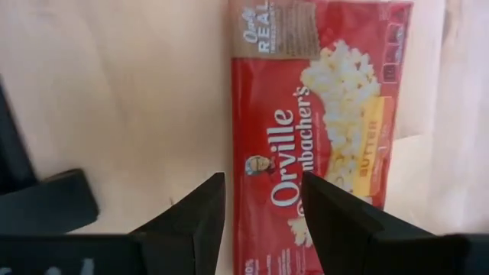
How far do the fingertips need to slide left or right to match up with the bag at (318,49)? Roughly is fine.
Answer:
Right 23 mm
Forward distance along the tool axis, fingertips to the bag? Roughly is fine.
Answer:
26 mm
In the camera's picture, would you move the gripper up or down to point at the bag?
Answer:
Up
